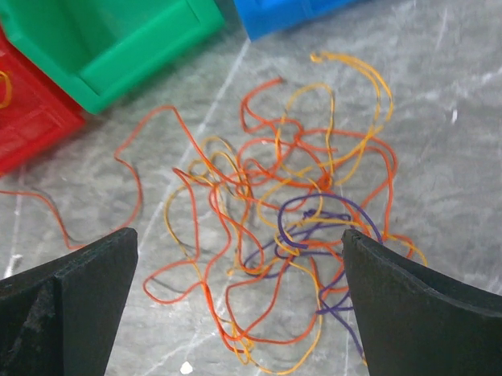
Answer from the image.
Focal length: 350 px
Suppose the planner flips the frame vertically. Which side, left or right, holds the green bin at (x=96, y=27)? Answer: left
If arms enter from the left and right edges of the photo and the nearer arm always does the grasp, should the left arm take the green bin at (x=96, y=27)? Answer: yes
